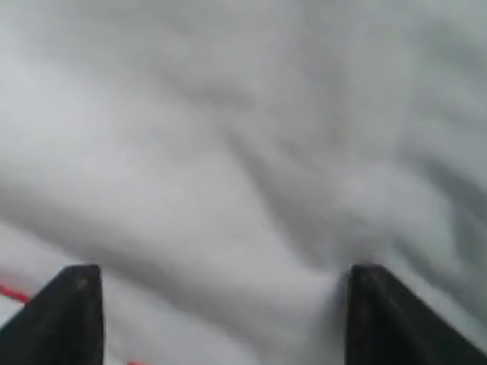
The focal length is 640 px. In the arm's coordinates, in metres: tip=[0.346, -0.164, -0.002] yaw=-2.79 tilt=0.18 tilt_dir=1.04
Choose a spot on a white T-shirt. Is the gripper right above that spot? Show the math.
White T-shirt: at (237, 52)
Going straight down, the gripper lands at: (239, 264)
Gap right in the picture ≈ -0.001 m
Gap up in the picture ≈ 0.044 m
Picture right, in the arm's axes = (cos(yaw), sin(yaw)) = (cos(-2.79), sin(-2.79)) = (-0.939, -0.344)
Picture up, in the arm's axes = (-sin(yaw), cos(yaw)) = (0.344, -0.939)
Move = gap right × picture right + gap up × picture up = -0.001 × (-0.939, -0.344) + 0.044 × (0.344, -0.939) = (0.016, -0.041) m
Target = tip + move = (0.346, -0.164) + (0.016, -0.041) = (0.362, -0.205) m
Length of the move = √(0.016² + (-0.041)²) = 0.044 m
Lined up (within 0.02 m)? 0.044 ≥ 0.02, so no
